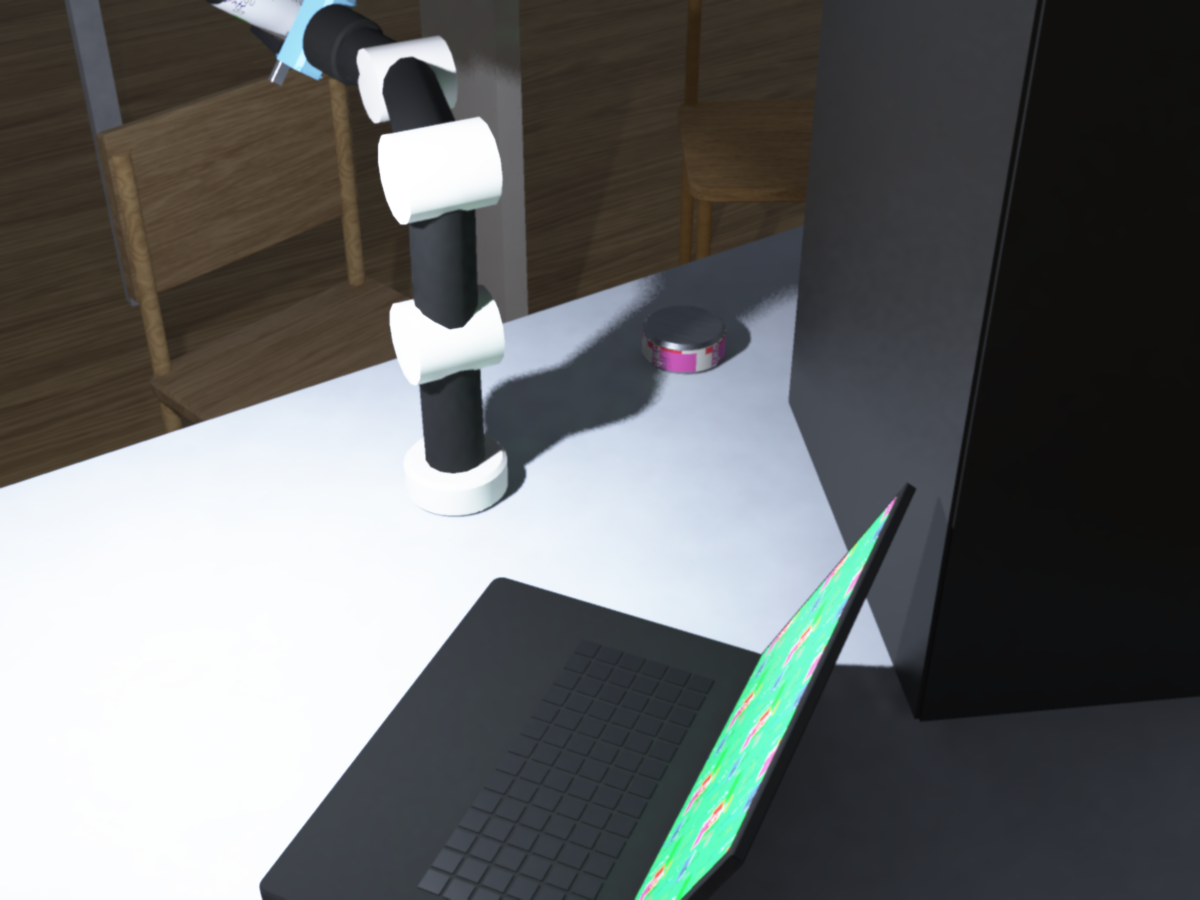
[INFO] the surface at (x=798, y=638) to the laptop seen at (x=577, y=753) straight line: 0.186 meters
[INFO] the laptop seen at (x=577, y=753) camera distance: 1.118 meters
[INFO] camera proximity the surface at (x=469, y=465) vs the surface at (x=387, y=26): the surface at (x=469, y=465)
